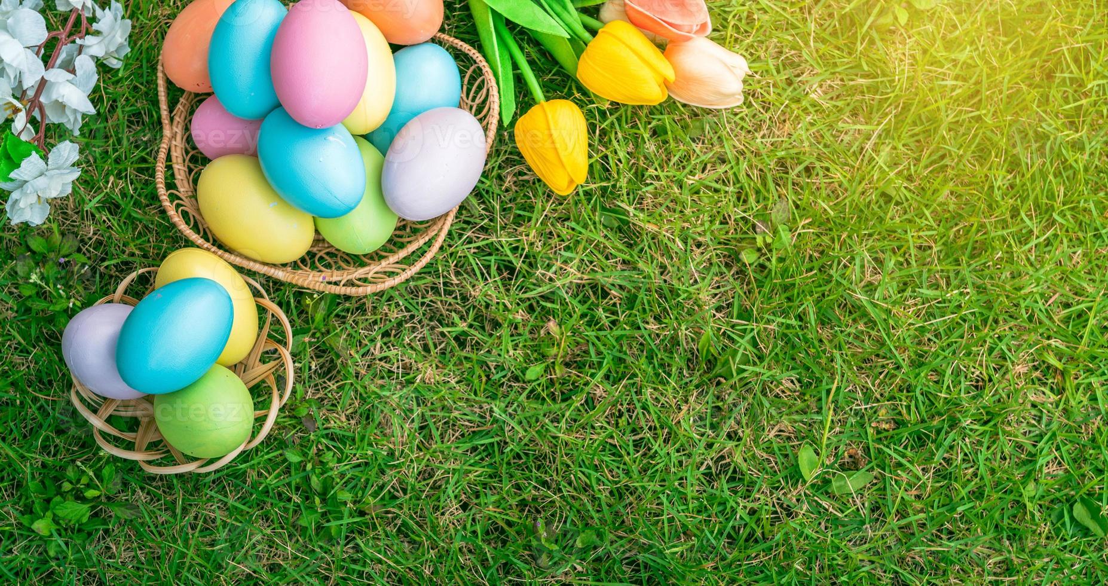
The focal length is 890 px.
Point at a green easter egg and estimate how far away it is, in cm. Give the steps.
Location: (364, 215)
Endpoints: (351, 253), (376, 149)
Span in pixels = sqrt((376 - 351)^2 + (253 - 149)^2) = 107 px
Real span: about 4.9 cm
Depth = focal length * real span / span in pixels = 890 * 4.9 / 107 = 40.8 cm
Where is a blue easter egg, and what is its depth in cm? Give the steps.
Location: (174, 336)
Endpoints: (126, 382), (223, 288)
Span in pixels = sqrt((223 - 126)^2 + (382 - 288)^2) = 135 px
Real span: about 5.6 cm
Depth = focal length * real span / span in pixels = 890 * 5.6 / 135 = 36.9 cm
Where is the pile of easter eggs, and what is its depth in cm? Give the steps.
Location: (175, 353)
Endpoints: (124, 304), (248, 436)
Span in pixels = sqrt((248 - 124)^2 + (436 - 304)^2) = 181 px
Real span: about 7.8 cm
Depth = focal length * real span / span in pixels = 890 * 7.8 / 181 = 38.4 cm
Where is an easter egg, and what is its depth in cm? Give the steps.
Location: (373, 81)
Endpoints: (369, 131), (376, 27)
Span in pixels = sqrt((376 - 369)^2 + (131 - 27)^2) = 104 px
Real span: about 4.6 cm
Depth = focal length * real span / span in pixels = 890 * 4.6 / 104 = 39.4 cm
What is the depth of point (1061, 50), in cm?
45.6
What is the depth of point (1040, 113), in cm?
45.6
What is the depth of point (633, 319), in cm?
44.6
